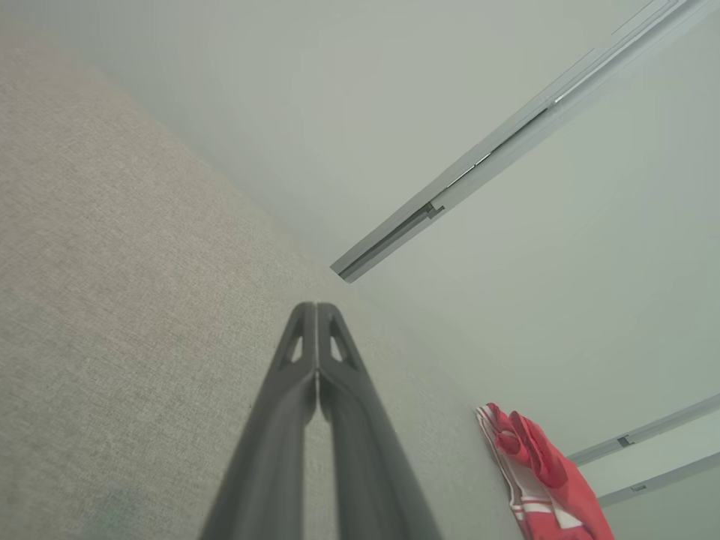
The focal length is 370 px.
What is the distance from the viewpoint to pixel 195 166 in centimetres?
36.4

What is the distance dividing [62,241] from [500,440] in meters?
0.528

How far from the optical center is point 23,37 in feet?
0.905

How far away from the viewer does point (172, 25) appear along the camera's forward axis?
54.6 centimetres

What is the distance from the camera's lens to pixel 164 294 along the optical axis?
0.222 meters

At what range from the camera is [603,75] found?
0.651m

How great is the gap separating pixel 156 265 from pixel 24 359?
0.101 meters

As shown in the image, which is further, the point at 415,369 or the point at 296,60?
the point at 296,60

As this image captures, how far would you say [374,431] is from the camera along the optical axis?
0.065 m

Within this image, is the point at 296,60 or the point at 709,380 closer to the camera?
the point at 296,60

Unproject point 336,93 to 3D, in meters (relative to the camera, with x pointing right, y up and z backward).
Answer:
(-0.039, 0.294, -0.621)

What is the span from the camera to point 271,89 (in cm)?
60.7

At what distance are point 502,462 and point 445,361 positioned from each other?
460 mm

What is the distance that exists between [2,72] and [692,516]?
5.129 ft

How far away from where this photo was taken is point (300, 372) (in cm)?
7.8

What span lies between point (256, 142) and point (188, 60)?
0.160 meters

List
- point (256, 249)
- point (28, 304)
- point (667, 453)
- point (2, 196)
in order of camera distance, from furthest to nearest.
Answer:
1. point (667, 453)
2. point (256, 249)
3. point (2, 196)
4. point (28, 304)

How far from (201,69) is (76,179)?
0.451 metres

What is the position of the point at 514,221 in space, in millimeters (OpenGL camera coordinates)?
(309, 97, -773)

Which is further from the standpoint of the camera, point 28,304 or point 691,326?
point 691,326

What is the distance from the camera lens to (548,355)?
962mm

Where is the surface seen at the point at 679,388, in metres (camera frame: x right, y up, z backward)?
(0.874, -0.324, -1.039)

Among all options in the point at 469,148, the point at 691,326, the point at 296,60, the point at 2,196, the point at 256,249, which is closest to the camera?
the point at 2,196
